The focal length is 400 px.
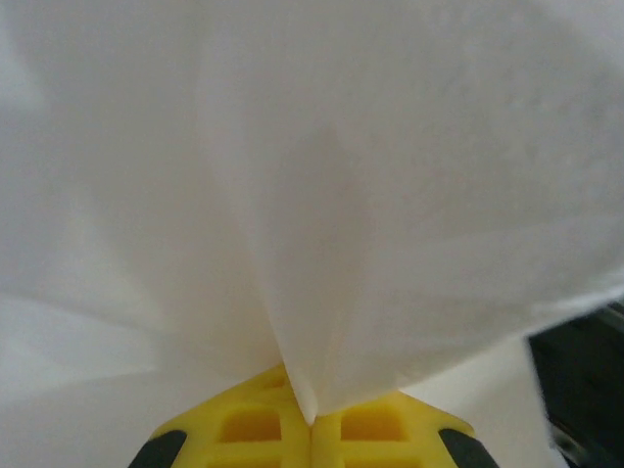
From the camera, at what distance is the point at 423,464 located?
56 mm

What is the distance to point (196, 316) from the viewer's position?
5.17 inches

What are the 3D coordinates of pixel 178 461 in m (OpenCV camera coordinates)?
(-0.019, 0.032, 0.055)

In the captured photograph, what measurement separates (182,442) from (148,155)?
0.324 ft

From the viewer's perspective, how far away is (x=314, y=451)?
0.191 feet

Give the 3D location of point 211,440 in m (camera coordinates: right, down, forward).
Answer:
(-0.015, 0.032, 0.061)

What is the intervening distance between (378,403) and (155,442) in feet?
0.12

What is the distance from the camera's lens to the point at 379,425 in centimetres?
7.1

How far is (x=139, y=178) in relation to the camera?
132mm

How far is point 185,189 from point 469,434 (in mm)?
107

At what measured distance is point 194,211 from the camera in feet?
0.43

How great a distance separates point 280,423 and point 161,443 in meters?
0.02

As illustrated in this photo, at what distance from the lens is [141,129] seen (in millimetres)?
131

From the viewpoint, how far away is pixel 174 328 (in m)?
0.13

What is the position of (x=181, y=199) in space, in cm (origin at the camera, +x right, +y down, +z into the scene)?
(-4.3, -1.1, 13.2)

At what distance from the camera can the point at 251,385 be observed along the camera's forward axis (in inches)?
3.07

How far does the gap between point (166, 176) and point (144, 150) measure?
0.037 feet

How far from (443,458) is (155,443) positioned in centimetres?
4.2
